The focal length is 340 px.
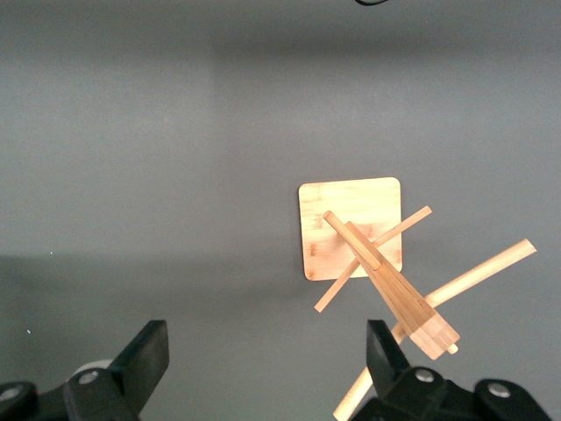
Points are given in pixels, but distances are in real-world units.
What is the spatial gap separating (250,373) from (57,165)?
479 millimetres

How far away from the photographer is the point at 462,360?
595 mm

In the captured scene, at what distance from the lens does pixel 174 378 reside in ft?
1.97

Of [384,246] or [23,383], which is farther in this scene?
[384,246]

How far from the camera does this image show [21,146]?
1.782 ft

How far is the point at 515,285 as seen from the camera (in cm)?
57.5

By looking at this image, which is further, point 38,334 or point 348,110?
point 38,334

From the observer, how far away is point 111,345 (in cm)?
59.3

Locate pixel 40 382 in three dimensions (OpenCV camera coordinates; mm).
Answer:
(-435, 307, 604)

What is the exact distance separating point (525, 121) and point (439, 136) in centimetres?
13.8

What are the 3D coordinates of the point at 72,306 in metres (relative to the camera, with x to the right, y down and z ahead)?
(-0.366, 0.164, 0.583)

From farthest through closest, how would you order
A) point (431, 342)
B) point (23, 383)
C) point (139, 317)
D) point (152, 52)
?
point (139, 317)
point (152, 52)
point (431, 342)
point (23, 383)

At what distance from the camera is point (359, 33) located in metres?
0.52

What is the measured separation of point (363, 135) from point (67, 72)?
47.5cm

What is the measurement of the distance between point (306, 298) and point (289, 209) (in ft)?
0.52

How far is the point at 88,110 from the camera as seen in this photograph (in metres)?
0.53

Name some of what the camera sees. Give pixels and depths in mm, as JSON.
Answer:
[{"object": "rack", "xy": [381, 276], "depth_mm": 312}]

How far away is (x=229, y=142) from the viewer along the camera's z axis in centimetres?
54.0
